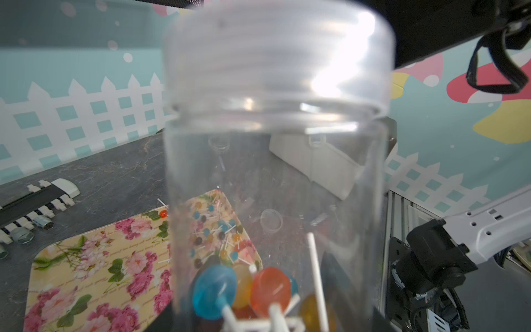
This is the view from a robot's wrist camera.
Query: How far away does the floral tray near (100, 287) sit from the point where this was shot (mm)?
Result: about 240 mm
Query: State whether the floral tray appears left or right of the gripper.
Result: left
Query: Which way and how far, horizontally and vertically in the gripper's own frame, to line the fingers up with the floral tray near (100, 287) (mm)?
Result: 218 mm left, 158 mm down
